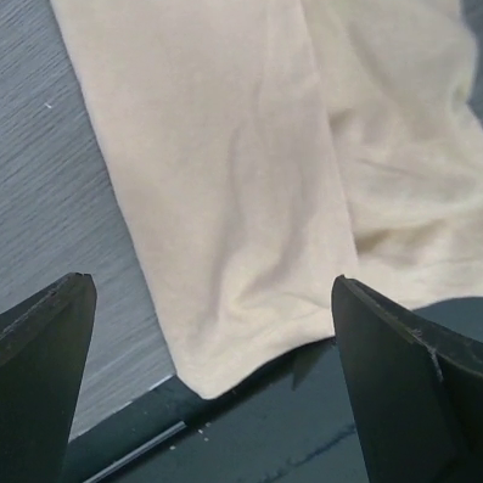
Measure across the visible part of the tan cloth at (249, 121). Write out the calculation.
Physical span ≈ 20.9 cm
Opposite edges: (108, 169), (475, 46)
Span in the image = √((475 − 108)² + (169 − 46)²) = 387 px
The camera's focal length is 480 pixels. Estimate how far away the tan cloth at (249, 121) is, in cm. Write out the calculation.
Depth = focal length × physical span ÷ span in the image = 480 × 20.9 ÷ 387 = 25.9 cm
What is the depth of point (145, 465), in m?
0.320
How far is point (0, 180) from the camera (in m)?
0.271
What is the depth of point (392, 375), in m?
0.098
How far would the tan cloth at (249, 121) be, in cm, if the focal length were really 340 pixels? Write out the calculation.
Depth = focal length × physical span ÷ span in the image = 340 × 20.9 ÷ 387 = 18.4 cm
